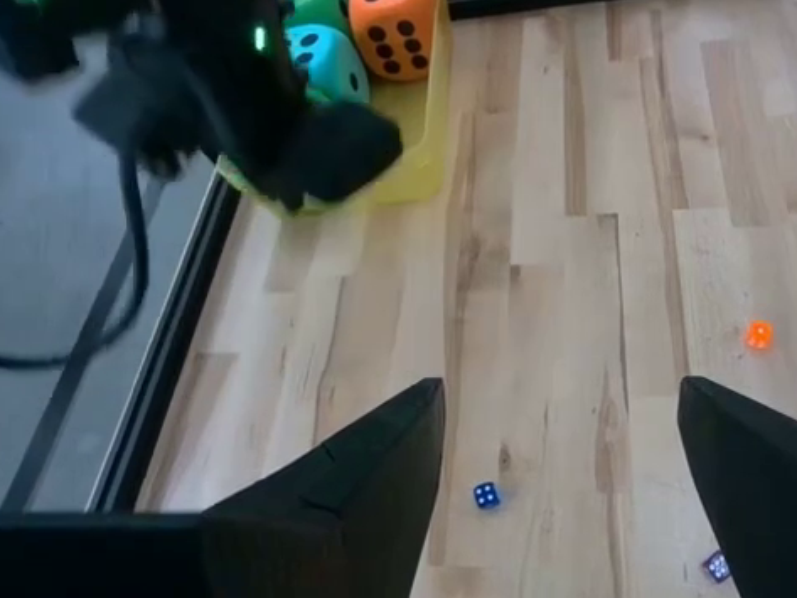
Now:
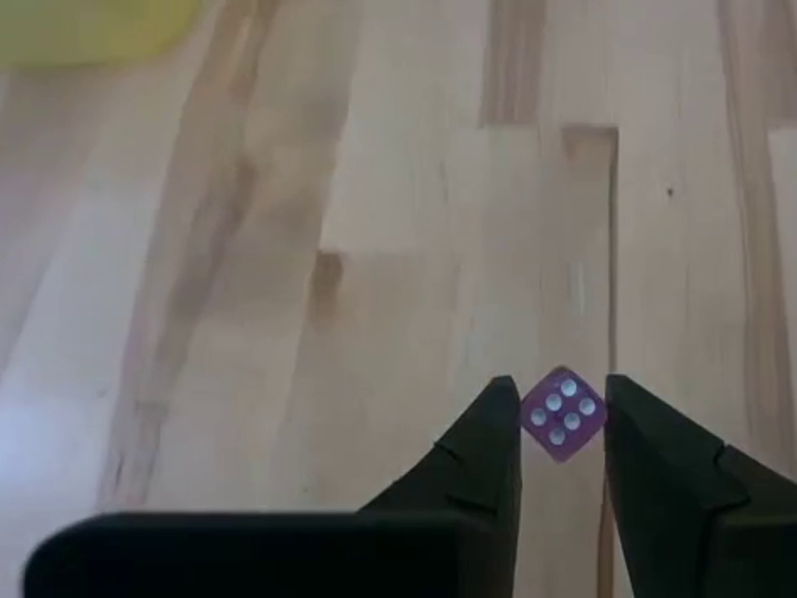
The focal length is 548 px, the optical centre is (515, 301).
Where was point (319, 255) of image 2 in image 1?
[511, 266]
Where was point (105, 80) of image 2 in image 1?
[409, 208]
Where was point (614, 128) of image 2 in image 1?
[616, 214]
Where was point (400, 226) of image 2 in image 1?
[539, 254]
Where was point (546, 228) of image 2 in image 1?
[593, 251]
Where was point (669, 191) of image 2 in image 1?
[637, 234]
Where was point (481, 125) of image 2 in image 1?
[565, 216]
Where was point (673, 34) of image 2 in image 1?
[635, 177]
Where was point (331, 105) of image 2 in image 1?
[505, 212]
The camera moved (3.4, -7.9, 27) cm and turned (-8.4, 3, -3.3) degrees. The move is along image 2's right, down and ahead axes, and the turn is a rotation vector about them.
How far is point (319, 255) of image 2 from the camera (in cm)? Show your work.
Same point in image 1: (511, 266)
Lens distortion: small
Without the rotation = (511, 266) rotated by (8.4, -3, 3.3) degrees = (486, 183)
Parallax in x = 486 - 319 = 167 px
Pixels from centre = 486 - 515 = -29 px
Depth = (focal length × move right - pixels from centre × move ahead) / parallax = (548 × 3.4 - (-29) × 27) / 167 = (1863.2 - (-783)) / 167 = 2646.2 / 167 = 15.8 cm
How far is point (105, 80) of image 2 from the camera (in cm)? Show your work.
Same point in image 1: (409, 208)
Lens distortion: small
Without the rotation = (409, 208) rotated by (8.4, -3, 3.3) degrees = (382, 114)
Parallax in x = 382 - 105 = 277 px
Pixels from centre = 382 - 515 = -133 px
Depth = (focal length × move right - pixels from centre × move ahead) / parallax = (548 × 3.4 - (-133) × 27) / 277 = (1863.2 - (-3591)) / 277 = 5454.2 / 277 = 19.7 cm
